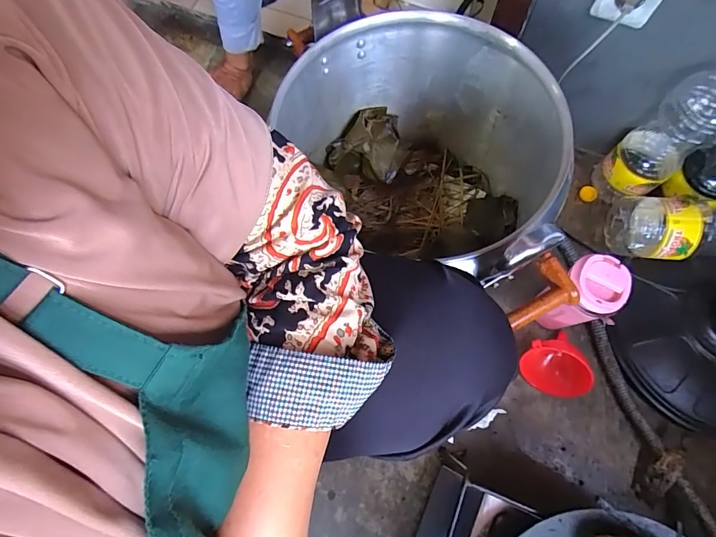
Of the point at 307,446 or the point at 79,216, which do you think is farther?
the point at 307,446

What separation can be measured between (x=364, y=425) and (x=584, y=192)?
2.407ft

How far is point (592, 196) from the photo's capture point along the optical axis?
0.80 meters

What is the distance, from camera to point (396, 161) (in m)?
0.72

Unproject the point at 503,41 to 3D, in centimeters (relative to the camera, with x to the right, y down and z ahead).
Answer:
(18.6, -29.1, 50.7)

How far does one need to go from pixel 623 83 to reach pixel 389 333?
0.70 metres

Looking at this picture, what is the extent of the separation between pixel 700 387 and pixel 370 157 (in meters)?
0.69

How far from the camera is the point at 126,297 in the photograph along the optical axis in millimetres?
172

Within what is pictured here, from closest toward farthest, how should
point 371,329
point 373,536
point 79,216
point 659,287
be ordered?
1. point 79,216
2. point 371,329
3. point 373,536
4. point 659,287

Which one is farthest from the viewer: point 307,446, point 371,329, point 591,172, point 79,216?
point 591,172

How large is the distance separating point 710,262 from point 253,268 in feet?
2.70

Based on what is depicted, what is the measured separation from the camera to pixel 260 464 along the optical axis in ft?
0.78

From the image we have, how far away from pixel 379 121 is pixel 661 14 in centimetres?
43.2

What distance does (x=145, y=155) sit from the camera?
179mm

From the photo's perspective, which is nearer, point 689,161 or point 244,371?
point 244,371

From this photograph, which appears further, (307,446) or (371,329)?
(371,329)

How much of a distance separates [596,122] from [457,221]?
0.36 m

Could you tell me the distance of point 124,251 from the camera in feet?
0.52

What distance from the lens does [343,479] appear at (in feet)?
2.18

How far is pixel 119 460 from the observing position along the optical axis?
7.02 inches

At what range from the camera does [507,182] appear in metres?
0.75

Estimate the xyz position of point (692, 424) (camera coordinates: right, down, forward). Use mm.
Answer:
(561, 262, 662)

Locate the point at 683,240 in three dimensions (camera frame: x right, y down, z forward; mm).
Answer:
(536, -46, 651)
